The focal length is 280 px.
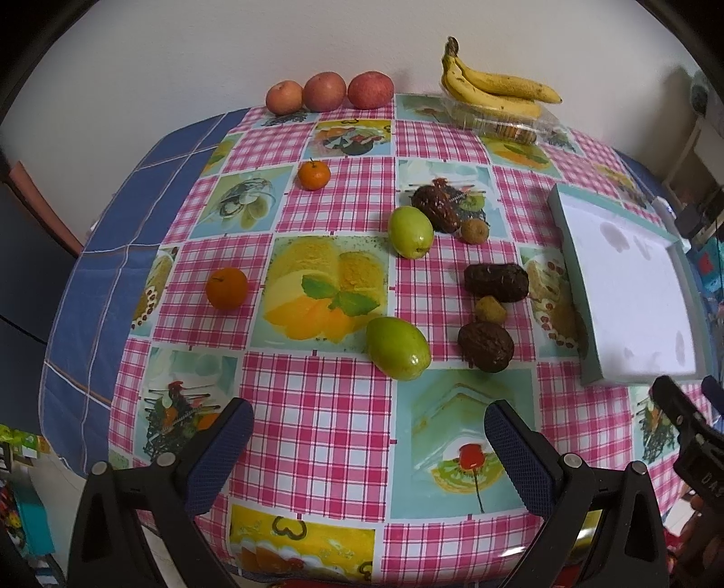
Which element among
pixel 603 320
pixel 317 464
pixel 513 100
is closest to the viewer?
pixel 317 464

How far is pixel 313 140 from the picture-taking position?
32.2 cm

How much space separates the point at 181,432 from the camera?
18.8 cm

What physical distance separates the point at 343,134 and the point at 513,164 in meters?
0.23

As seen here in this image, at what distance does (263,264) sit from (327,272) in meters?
0.07

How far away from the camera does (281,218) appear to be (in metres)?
0.27

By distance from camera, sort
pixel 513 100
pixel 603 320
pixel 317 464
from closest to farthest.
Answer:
pixel 317 464, pixel 603 320, pixel 513 100

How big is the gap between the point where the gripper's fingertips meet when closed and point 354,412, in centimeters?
7.1

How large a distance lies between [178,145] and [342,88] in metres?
0.35

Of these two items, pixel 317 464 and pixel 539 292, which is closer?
pixel 317 464

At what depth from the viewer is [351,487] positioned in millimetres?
168

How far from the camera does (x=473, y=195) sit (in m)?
0.27

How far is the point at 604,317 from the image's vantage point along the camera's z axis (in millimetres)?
205

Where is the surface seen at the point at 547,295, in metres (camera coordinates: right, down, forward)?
(0.171, -0.022, 0.223)

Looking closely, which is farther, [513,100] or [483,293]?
[513,100]

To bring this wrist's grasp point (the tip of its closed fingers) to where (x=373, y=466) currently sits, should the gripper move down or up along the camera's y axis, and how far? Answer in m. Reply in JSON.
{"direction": "down", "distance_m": 0.069}

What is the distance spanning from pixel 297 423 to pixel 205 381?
0.09 m

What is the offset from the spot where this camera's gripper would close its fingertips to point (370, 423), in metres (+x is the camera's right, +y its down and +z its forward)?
(0.003, 0.040, 0.058)

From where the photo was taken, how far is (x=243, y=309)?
0.760 ft

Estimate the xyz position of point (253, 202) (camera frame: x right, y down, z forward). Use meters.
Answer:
(-0.132, -0.136, 0.286)

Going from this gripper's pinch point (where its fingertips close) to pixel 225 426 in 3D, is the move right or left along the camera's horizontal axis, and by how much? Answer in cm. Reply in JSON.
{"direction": "left", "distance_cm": 4.8}

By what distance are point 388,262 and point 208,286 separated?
15.9 centimetres

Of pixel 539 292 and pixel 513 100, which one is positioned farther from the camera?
pixel 513 100

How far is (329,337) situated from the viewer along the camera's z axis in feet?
0.71

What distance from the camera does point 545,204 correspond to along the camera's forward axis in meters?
0.27

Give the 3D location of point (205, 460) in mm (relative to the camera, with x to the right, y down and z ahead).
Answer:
(-50, 44, 67)

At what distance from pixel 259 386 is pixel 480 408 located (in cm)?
17.1
